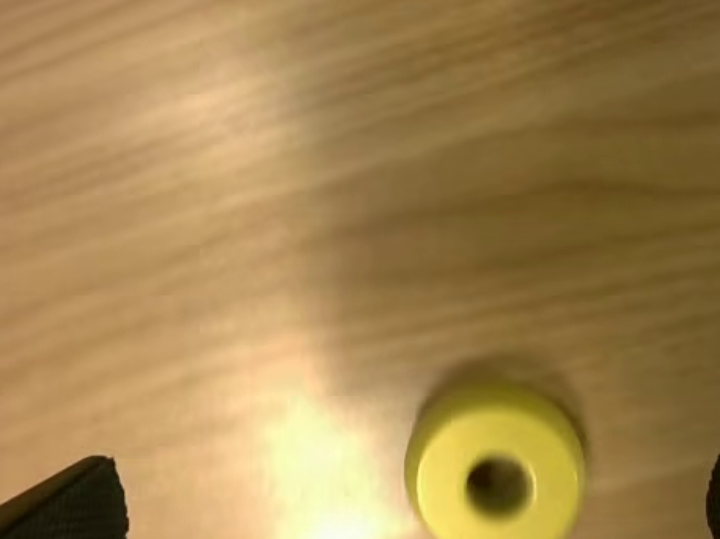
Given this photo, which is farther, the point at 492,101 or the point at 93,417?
the point at 93,417

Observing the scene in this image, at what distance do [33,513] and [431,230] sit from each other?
12.5 cm

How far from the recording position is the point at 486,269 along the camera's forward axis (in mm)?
174

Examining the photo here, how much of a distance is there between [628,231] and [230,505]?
0.470 ft

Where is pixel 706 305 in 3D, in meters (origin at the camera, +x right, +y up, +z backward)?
(0.098, -0.010, -0.166)

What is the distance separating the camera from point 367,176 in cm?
17.6

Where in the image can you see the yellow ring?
(495, 472)

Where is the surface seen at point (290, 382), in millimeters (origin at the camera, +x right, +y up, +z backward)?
(-20, -34, -185)

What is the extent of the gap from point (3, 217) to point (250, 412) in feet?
0.311

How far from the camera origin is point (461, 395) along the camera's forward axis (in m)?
0.169

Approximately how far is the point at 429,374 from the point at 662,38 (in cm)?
11.4

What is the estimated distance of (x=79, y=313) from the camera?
192 mm

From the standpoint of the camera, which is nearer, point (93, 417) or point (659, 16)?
point (659, 16)

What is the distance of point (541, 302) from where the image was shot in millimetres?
172

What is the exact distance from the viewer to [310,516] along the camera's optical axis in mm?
188

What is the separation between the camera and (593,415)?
17.3 centimetres

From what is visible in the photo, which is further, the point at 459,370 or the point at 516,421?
the point at 459,370

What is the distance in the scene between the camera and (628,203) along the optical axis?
6.56 inches
